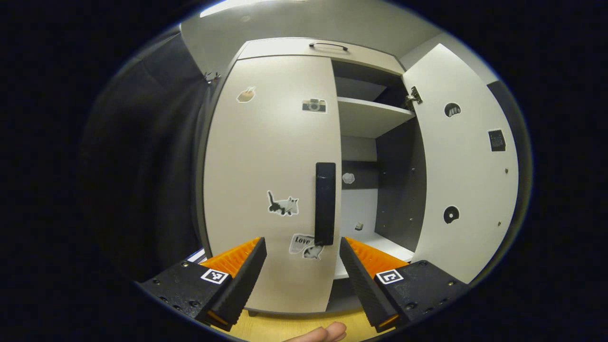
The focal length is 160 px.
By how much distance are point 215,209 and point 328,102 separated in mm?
312

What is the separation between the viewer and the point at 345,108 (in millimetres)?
336

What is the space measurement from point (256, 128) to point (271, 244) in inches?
9.29

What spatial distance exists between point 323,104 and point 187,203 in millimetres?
789

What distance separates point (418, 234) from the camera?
0.28 m

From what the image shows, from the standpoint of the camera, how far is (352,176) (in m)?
0.58

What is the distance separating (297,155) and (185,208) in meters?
0.71

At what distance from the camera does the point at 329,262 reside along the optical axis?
0.24 meters

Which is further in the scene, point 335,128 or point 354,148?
point 354,148

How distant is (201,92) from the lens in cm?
65.3

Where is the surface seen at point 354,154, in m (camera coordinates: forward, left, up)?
(0.581, -0.201, 0.088)

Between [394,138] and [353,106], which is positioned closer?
[353,106]

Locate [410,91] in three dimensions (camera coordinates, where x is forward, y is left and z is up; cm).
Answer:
(28.0, -29.4, 25.6)

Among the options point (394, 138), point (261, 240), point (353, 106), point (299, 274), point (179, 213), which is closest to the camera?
point (261, 240)

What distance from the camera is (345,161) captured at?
1.898ft

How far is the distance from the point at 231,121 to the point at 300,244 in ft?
0.93

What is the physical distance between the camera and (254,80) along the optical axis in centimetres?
26.1

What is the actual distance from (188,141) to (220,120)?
59.2 centimetres

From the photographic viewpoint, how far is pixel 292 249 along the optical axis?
236mm

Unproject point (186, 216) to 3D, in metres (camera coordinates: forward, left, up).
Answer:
(0.576, 0.600, -0.249)

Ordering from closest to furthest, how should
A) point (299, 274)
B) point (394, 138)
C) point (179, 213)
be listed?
point (299, 274), point (394, 138), point (179, 213)

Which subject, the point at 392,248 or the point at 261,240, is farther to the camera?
the point at 392,248

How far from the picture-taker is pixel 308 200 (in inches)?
9.68
